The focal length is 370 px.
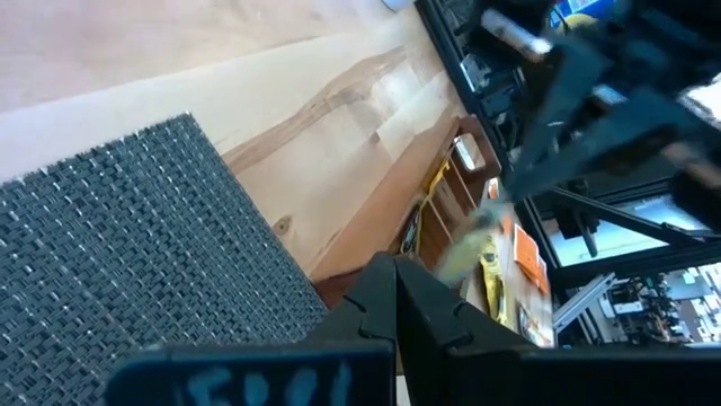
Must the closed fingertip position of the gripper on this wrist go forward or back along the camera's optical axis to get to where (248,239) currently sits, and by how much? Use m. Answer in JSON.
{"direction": "forward", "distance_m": 0.074}

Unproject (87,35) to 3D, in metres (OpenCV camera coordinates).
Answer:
(-0.117, -0.072, 0.153)

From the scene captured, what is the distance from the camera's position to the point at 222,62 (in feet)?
0.683

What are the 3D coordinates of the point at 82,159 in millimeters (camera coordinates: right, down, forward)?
(-106, -18, 137)

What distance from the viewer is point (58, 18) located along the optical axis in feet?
0.479

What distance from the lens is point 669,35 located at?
178 millimetres

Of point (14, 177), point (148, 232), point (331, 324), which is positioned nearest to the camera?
point (331, 324)

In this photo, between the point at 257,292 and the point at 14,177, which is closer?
the point at 14,177

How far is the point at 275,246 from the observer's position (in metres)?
0.196

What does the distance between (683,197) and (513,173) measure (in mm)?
98

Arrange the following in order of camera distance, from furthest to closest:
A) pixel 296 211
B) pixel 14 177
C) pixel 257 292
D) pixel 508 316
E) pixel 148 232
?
pixel 508 316
pixel 296 211
pixel 257 292
pixel 148 232
pixel 14 177

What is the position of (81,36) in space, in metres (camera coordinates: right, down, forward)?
(-0.118, -0.071, 0.151)

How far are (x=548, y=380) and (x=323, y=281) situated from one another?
0.594 feet

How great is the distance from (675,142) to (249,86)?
23.0 cm

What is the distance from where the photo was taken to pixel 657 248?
0.611m

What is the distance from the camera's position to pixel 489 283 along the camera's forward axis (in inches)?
15.86

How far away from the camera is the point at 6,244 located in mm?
113

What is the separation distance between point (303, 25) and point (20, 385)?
27.2 centimetres

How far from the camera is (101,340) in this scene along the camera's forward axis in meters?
0.124

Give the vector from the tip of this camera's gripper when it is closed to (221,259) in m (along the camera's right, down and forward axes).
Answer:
(-0.076, 0.006, 0.059)

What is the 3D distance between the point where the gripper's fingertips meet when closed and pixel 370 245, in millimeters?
117

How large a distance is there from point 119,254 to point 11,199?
0.117 ft

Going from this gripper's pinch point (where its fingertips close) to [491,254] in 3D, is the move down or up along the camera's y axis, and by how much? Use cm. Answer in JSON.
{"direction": "down", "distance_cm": 3.9}

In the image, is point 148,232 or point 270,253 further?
point 270,253

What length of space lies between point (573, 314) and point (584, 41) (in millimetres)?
583

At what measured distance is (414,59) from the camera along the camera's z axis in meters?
0.475
